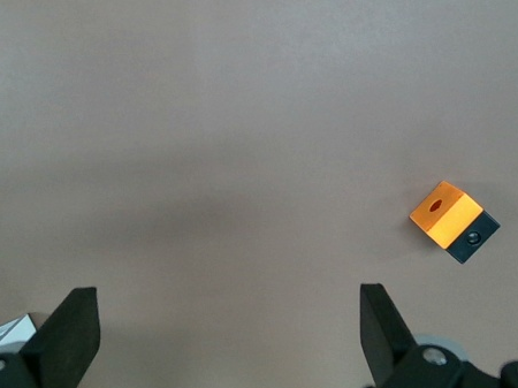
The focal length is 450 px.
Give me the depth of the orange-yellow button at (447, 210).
56.6cm.

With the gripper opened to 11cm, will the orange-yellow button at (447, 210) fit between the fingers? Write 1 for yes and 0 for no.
1

